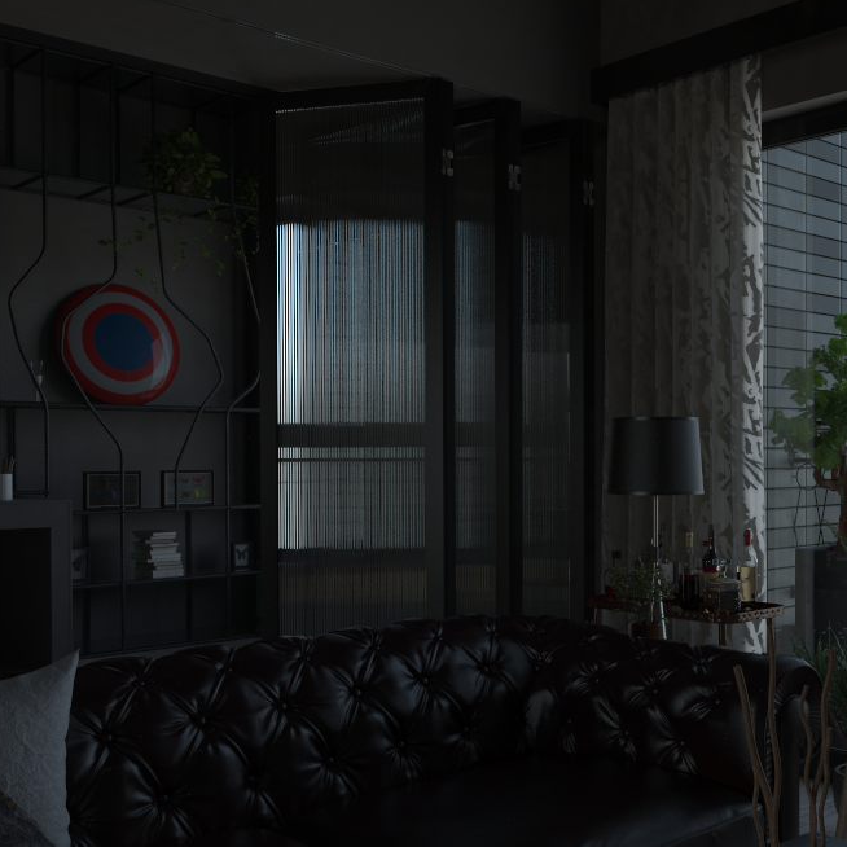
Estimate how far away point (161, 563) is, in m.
6.707
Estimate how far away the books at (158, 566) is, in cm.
671.8
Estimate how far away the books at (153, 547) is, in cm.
671.8
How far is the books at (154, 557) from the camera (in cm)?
671.2
